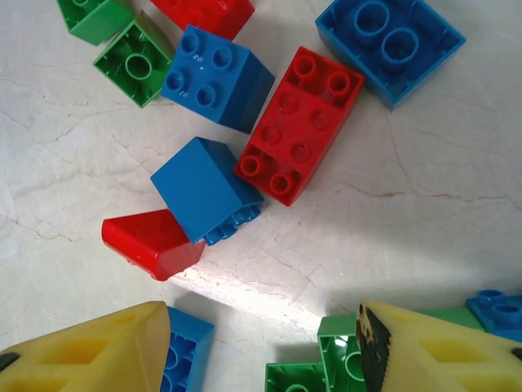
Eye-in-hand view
Question: For a vector drawn from the blue brick at [216, 77] to the red lego at [312, 102] in image coordinates, does its horizontal component point left or right?
Answer: right

Question: From the camera's view, does putting your hand on the left side of the green brick at [136, 60] and pushing move the green brick at [136, 60] toward the blue brick at [216, 77]?
Answer: yes

Question: After mirroring the image left-to-right, would the green brick at [136, 60] sit to the right or left of the red lego at [312, 102]?
Answer: right

